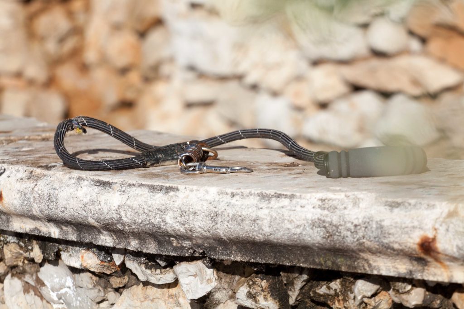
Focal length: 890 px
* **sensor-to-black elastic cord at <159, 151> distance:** 47.2 inches
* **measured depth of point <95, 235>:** 43.6 inches
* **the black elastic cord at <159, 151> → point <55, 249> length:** 7.5 inches
